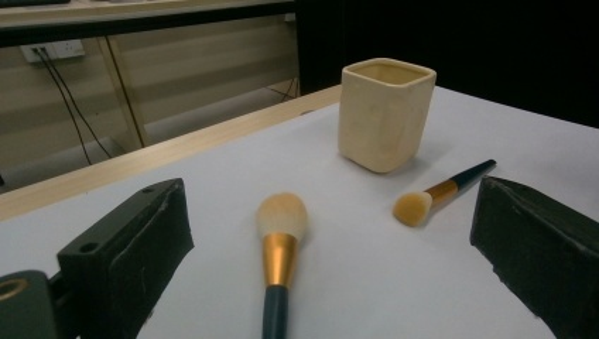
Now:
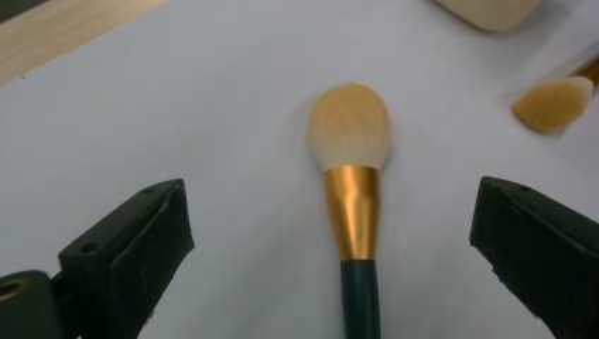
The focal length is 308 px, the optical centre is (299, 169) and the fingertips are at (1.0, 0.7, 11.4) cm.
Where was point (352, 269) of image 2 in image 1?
[274, 292]
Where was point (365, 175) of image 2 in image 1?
[286, 238]
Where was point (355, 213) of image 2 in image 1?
[278, 259]
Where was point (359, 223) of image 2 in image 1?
[280, 264]
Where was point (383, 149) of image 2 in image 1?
[299, 225]
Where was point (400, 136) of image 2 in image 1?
[319, 227]
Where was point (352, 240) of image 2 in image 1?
[274, 273]
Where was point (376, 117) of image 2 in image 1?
[295, 207]
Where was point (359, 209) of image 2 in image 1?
[281, 257]
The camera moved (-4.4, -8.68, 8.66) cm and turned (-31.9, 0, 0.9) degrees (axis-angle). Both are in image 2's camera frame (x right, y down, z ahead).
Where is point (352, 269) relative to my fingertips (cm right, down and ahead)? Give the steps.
Match in image 1: (274, 292)
Lens distortion: small
Without the rotation = (274, 292) rotated by (31.9, 0, -0.9) degrees = (276, 114)
Disparity in y = 114 - 269 = -155 px
Pixels from centre = 114 - 169 = -55 px
Depth = (focal length · move down - pixels from centre · move ahead) / disparity = (308 · (-8.68) - (-55) · 8.66) / (-155) = (-2673.44 - (-476.3)) / (-155) = -2197.14 / (-155) = 14.2 cm
Right of the camera = (x - centre x) · depth / focal length = (352 - 299) · 14.2 / 308 = 2.4 cm
Down from the camera = (y - centre y) · depth / focal length = (269 - 169) · 14.2 / 308 = 4.6 cm
From the fingertips = (right, down, depth) - fingertips = (2.4, 4.6, 14.2) - (1.0, 0.7, 11.4) = (1.4, 3.9, 2.8) cm
Is that point where the fingertips would close? no
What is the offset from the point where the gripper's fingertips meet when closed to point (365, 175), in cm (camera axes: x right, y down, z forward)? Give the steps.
Match in image 1: (286, 238)
Lens distortion: small
Without the rotation = (286, 238) rotated by (31.9, 0, -0.9) degrees = (285, 62)
Disparity in y = 62 - 175 = -113 px
Pixels from centre = 62 - 169 = -107 px
Depth = (focal length · move down - pixels from centre · move ahead) / disparity = (308 · (-8.68) - (-107) · 8.66) / (-113) = (-2673.44 - (-926.62)) / (-113) = -1746.82 / (-113) = 15.5 cm
Right of the camera = (x - centre x) · depth / focal length = (365 - 299) · 15.5 / 308 = 3.3 cm
Down from the camera = (y - centre y) · depth / focal length = (175 - 169) · 15.5 / 308 = 0.3 cm
From the fingertips = (right, down, depth) - fingertips = (3.3, 0.3, 15.5) - (1.0, 0.7, 11.4) = (2.3, -0.4, 4.1) cm
Is that point where the fingertips would close? no
